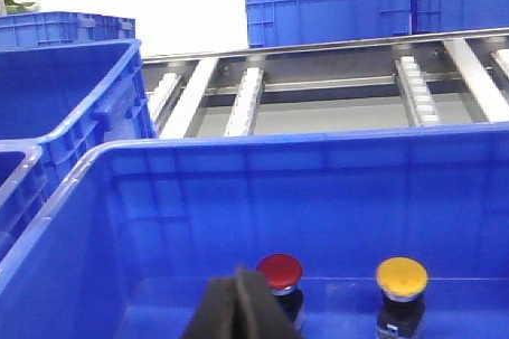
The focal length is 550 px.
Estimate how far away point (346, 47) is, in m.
1.112
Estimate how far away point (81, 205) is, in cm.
46.2
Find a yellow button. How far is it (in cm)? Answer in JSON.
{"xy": [402, 278], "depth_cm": 43.6}
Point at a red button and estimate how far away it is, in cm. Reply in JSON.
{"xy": [282, 270], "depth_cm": 46.1}
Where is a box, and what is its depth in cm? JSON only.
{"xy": [367, 9], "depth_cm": 143.7}
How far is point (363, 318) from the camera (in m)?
0.503
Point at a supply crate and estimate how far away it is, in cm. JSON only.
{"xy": [39, 29], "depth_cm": 159.2}
